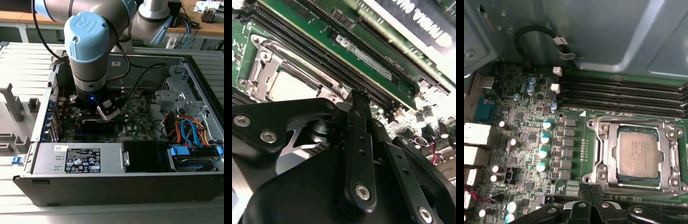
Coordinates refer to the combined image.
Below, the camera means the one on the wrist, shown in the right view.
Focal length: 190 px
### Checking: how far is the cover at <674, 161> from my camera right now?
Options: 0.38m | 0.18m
0.18m

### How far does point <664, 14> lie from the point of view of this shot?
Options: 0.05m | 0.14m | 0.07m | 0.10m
0.14m

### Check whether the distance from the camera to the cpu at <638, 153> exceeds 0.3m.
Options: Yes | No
No

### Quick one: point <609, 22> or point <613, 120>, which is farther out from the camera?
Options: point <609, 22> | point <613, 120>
point <613, 120>

